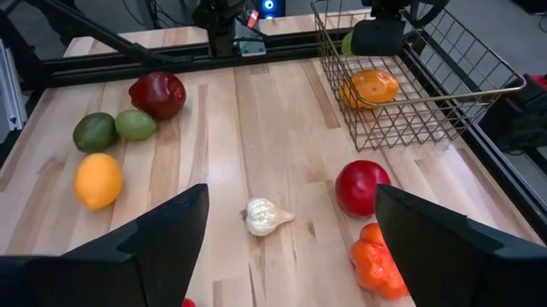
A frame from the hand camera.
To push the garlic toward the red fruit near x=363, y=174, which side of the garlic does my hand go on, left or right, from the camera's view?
Left.
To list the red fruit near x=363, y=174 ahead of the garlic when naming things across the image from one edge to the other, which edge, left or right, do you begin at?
Right.
